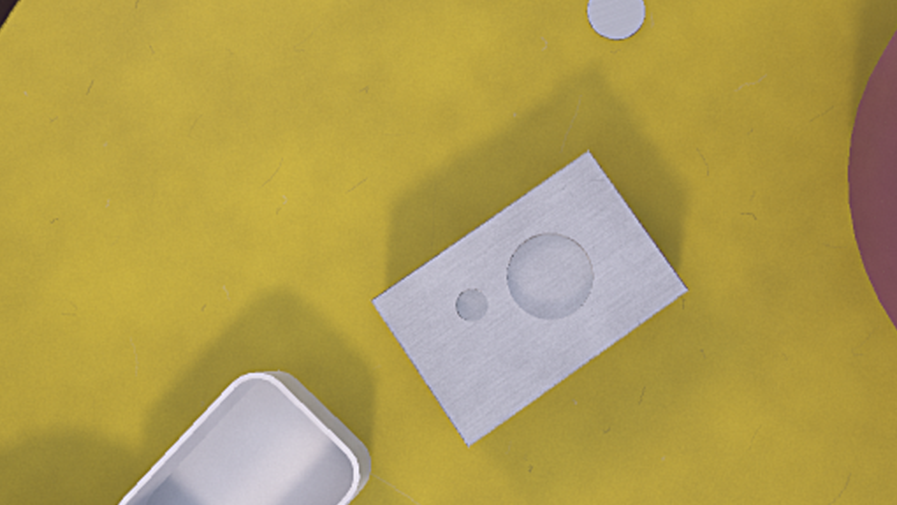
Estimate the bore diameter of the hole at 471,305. 1.1 centimetres
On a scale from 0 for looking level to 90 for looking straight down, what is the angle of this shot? 84 deg
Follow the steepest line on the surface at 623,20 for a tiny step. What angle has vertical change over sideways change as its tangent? 0 deg
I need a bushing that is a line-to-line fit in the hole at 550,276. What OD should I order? 2.9 centimetres
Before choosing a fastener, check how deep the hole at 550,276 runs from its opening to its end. 0.6 centimetres
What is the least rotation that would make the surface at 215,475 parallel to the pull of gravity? 90 deg
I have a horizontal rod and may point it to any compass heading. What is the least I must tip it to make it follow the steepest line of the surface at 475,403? 0 deg
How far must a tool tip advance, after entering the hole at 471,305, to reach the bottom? 0.5 centimetres
